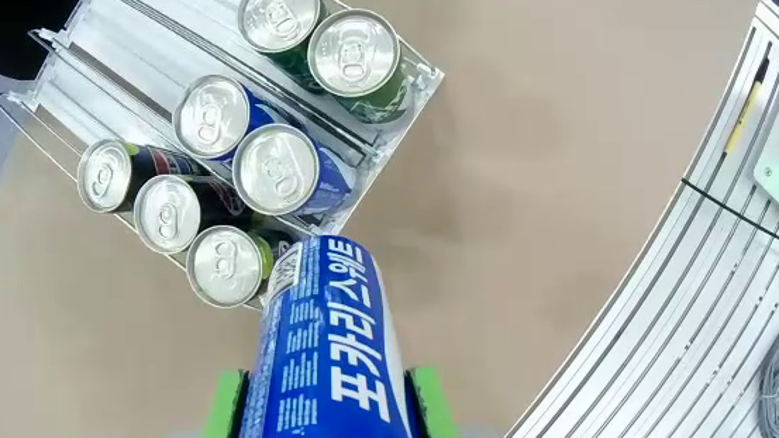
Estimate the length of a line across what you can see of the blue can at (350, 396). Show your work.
Actual size ≈ 4.7 cm
Endpoints: (244, 396), (414, 396)
Size in pixels = 414 - 244 = 170 px
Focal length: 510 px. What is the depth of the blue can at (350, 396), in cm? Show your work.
Distance from the camera = focal length · actual size / size in pixels = 510 · 4.7 / 170 = 14.1 cm
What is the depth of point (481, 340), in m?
0.40
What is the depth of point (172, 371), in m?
0.47
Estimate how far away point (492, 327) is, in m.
0.40
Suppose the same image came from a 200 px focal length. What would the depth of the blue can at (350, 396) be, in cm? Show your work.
Distance from the camera = focal length · actual size / size in pixels = 200 · 4.7 / 170 = 5.5 cm
